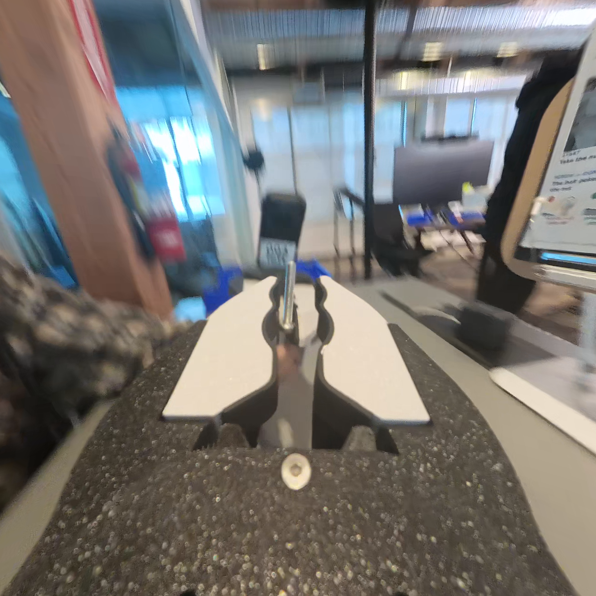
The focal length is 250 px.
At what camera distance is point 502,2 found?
2641mm

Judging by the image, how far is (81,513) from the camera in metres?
0.046

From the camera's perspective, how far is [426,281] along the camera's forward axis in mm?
3194

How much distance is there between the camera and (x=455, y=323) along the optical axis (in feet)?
1.688

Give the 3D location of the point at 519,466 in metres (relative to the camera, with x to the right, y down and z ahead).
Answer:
(0.212, 0.161, 0.240)

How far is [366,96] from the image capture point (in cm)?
115.6

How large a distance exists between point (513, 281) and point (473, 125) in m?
5.452

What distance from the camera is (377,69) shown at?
12.875ft

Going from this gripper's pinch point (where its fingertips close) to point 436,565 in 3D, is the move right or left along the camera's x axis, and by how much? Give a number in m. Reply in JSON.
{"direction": "right", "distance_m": 0.022}

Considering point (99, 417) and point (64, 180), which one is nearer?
point (99, 417)

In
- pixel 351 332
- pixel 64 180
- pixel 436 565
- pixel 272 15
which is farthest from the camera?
pixel 272 15

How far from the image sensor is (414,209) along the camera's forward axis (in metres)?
4.630

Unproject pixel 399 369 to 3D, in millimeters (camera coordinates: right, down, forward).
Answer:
(31, 22, 76)

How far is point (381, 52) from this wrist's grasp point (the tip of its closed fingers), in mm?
4254

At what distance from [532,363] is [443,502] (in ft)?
1.555

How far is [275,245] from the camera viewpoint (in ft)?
0.892

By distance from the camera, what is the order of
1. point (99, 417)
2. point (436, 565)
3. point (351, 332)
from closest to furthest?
point (436, 565) → point (351, 332) → point (99, 417)

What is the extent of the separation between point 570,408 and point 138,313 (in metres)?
0.650

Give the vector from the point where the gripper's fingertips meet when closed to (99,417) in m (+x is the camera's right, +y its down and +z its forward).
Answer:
(-0.271, 0.172, 0.198)

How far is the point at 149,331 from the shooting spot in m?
0.419

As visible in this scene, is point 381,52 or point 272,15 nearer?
point 272,15

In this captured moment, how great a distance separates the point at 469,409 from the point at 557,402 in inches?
14.76

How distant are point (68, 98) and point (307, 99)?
4258mm

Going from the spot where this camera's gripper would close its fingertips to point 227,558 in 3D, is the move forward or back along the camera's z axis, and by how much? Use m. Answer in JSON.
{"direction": "back", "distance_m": 0.105}

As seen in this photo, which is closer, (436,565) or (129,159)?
(436,565)

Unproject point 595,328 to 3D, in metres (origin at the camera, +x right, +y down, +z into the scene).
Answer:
(0.363, 0.037, 0.305)

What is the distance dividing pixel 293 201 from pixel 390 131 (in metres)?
5.949
